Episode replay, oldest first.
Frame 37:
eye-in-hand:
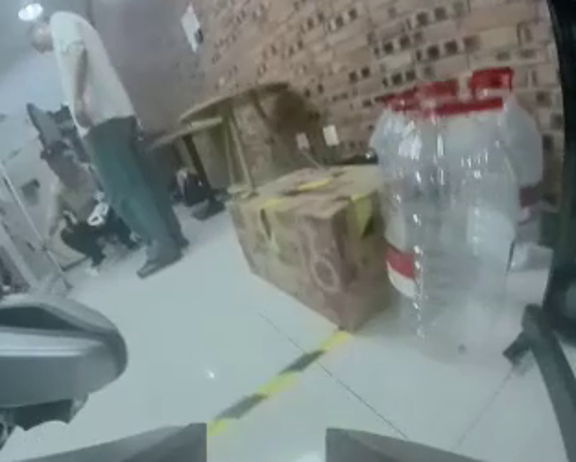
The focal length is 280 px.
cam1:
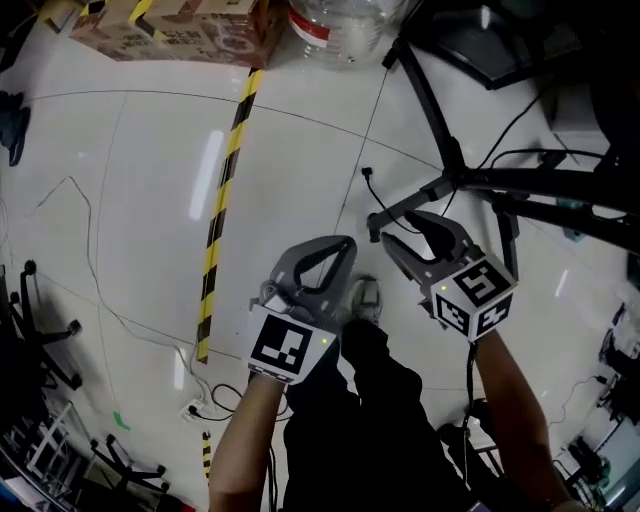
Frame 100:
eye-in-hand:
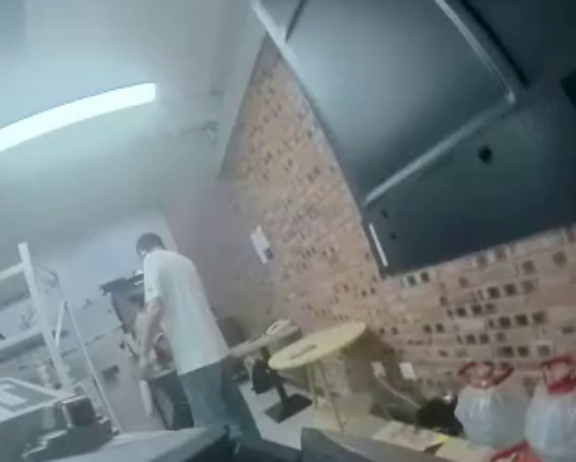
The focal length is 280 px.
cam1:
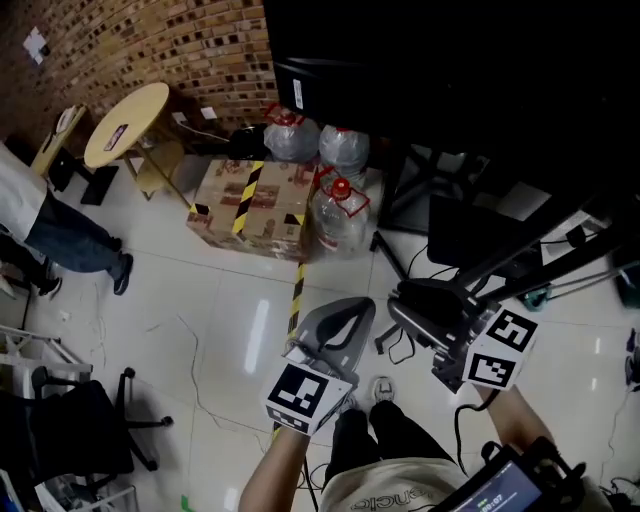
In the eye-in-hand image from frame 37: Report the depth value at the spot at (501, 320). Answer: 0.5m
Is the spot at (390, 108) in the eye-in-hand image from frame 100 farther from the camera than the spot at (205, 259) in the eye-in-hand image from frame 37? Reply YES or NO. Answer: NO
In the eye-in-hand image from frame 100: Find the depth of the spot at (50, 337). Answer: 1.2m
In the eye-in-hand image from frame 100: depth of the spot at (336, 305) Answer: 1.8m
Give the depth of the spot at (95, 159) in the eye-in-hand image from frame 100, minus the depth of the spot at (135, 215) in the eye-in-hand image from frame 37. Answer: 1.0m
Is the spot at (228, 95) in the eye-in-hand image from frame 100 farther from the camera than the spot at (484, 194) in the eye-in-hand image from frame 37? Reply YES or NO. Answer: YES
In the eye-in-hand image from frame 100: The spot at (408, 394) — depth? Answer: 1.3m
